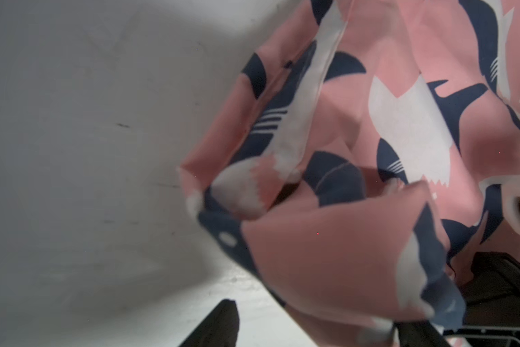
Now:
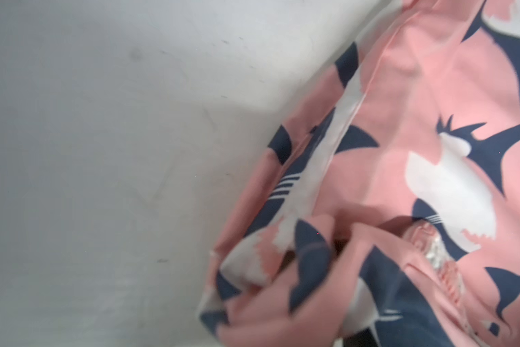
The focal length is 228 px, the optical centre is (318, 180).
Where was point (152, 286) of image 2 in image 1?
[107, 155]
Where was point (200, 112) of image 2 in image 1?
out of view
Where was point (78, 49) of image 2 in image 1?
out of view
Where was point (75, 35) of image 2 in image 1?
out of view
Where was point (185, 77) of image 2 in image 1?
out of view
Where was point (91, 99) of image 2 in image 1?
out of view
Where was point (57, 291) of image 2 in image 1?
out of view
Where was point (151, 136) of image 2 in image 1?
out of view
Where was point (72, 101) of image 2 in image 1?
out of view
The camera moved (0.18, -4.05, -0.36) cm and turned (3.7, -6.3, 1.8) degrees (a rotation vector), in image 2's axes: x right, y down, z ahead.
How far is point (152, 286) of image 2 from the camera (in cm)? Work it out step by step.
Same point in image 1: (107, 155)
Lens distortion: small, but non-square pixels can throw off triangulation
Depth ~ 9.2 cm
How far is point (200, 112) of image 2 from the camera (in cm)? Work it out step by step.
Same point in image 1: out of view, so can't triangulate
Depth ~ 9.2 cm
